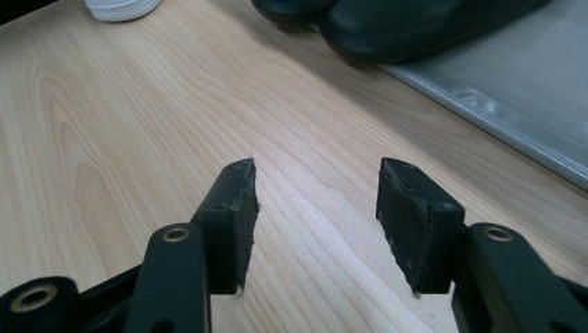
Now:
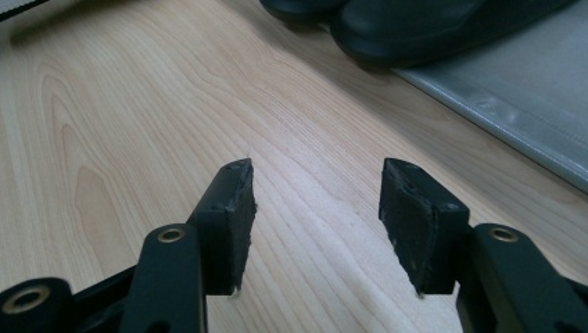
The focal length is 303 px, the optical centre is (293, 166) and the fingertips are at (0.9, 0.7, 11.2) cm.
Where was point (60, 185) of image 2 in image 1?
[59, 180]
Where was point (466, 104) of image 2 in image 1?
[448, 96]
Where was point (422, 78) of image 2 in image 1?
[407, 73]
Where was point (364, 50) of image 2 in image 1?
[351, 47]
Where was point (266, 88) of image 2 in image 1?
[260, 85]
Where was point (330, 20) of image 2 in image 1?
[319, 20]
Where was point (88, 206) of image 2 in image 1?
[87, 199]
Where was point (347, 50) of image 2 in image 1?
[336, 48]
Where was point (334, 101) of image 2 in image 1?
[325, 97]
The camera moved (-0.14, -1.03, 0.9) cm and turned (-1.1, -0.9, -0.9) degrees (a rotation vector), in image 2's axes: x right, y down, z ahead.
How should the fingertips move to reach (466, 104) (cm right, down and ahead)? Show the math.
Match in image 1: (448, 96)
Lens distortion: small
Corrected for the turn = (448, 96) rotated by (1.1, 0.9, 0.9) degrees = (456, 92)
Parallax in y = 92 - 104 = -12 px
Pixels from centre = 92 - 166 = -74 px
Depth = (focal length * move down - pixels from centre * move ahead) / parallax = (303 * (-1.03) - (-74) * 0.9) / (-12) = (-312.09 - (-66.6)) / (-12) = -245.49 / (-12) = 20.5 cm
Right of the camera ≈ 11.9 cm
Down from the camera ≈ -4.2 cm
Offset = (right, down, depth) - fingertips = (11.9, -4.2, 20.5) - (0.9, 0.7, 11.2) = (11.0, -4.9, 9.3) cm
Would the fingertips close on that exact spot? no
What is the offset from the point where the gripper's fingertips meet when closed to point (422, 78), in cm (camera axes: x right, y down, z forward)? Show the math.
Match in image 1: (407, 73)
Lens distortion: small
Corrected for the turn = (407, 73) rotated by (1.1, 0.9, 0.9) degrees = (415, 68)
Parallax in y = 68 - 78 = -10 px
Pixels from centre = 68 - 166 = -98 px
Depth = (focal length * move down - pixels from centre * move ahead) / parallax = (303 * (-1.03) - (-98) * 0.9) / (-10) = (-312.09 - (-88.2)) / (-10) = -223.89 / (-10) = 22.4 cm
Right of the camera = (x - centre x) * depth / focal length = (422 - 293) * 22.4 / 303 = 9.5 cm
Down from the camera = (y - centre y) * depth / focal length = (78 - 166) * 22.4 / 303 = -6.5 cm
Offset = (right, down, depth) - fingertips = (9.5, -6.5, 22.4) - (0.9, 0.7, 11.2) = (8.6, -7.2, 11.2) cm
Would the fingertips close on that exact spot? no
